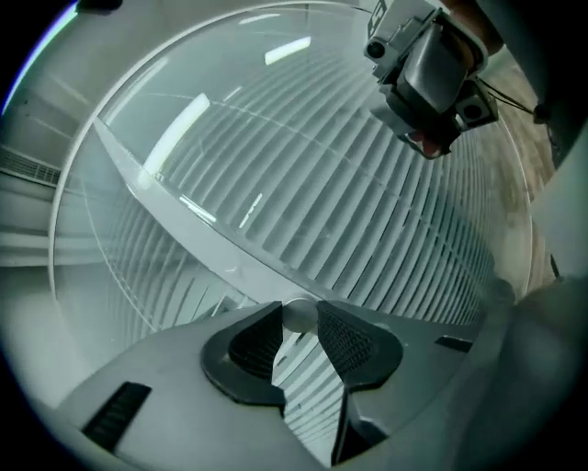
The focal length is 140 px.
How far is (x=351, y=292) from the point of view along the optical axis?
145 mm

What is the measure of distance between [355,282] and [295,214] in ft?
0.335

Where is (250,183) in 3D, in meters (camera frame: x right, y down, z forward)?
(-0.052, -0.058, 0.148)

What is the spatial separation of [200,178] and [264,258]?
0.412ft

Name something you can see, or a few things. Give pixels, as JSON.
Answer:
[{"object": "clear tilt wand", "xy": [184, 202]}]

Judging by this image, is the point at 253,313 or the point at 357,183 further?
the point at 357,183

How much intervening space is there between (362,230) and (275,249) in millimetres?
101

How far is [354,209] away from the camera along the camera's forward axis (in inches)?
6.08

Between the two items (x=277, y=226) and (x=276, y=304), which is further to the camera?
(x=277, y=226)

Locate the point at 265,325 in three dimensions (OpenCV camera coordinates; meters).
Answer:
(-0.019, 0.054, 0.073)

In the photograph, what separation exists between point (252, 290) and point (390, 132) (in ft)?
0.953

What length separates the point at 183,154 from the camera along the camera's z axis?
0.147m

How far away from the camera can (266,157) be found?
152 millimetres

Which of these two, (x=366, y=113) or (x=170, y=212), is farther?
(x=366, y=113)

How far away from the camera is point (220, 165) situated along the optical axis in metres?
0.148

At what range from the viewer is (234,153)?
5.92 inches

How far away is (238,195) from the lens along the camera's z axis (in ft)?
0.476

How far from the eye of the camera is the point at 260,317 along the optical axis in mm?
70
